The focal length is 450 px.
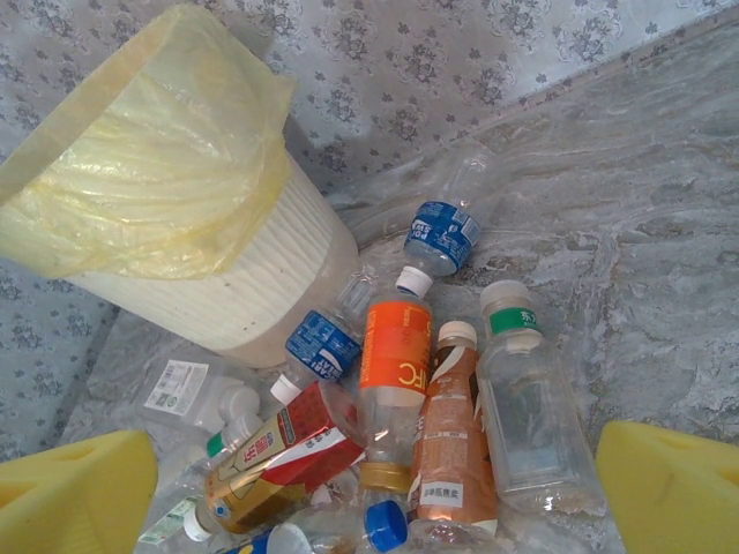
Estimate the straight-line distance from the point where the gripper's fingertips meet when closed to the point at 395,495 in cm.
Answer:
27.1

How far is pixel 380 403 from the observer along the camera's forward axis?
0.36m

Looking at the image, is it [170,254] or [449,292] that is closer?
[170,254]

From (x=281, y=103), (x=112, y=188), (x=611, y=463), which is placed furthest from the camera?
(x=281, y=103)

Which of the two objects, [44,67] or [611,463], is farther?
[44,67]

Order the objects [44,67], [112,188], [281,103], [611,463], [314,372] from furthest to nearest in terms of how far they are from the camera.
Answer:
1. [44,67]
2. [314,372]
3. [281,103]
4. [112,188]
5. [611,463]

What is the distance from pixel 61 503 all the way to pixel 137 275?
1.074 feet

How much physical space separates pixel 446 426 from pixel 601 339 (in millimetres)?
140

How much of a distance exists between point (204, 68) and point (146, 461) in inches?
12.90

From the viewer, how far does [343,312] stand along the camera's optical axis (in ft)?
1.65

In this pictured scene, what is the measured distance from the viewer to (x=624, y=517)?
8.5cm

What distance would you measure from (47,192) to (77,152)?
35mm

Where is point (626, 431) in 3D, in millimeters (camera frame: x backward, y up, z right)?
(-84, -29, 48)

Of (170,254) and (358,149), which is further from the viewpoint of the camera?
(358,149)

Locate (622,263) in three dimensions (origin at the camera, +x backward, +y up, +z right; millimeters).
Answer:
(-366, 11, 206)

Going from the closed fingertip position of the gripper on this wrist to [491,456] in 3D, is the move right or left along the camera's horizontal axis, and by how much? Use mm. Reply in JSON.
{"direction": "right", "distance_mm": 79}

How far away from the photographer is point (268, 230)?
0.41m

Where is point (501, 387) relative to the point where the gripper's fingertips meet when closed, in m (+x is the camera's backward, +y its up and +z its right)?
(-0.228, -0.043, 0.092)

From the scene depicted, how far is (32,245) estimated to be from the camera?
1.106 ft

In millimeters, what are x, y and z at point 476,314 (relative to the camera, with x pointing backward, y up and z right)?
(-415, -34, 97)

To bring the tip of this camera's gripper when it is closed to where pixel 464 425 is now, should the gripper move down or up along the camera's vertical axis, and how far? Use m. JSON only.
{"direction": "down", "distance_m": 0.066}

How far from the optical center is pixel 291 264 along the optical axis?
0.44 metres

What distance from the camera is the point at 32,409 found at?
729 millimetres

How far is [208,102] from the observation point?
0.33 metres

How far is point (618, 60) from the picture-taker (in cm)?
49.8

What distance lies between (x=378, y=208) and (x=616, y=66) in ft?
1.03

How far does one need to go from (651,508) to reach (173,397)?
1.689 feet
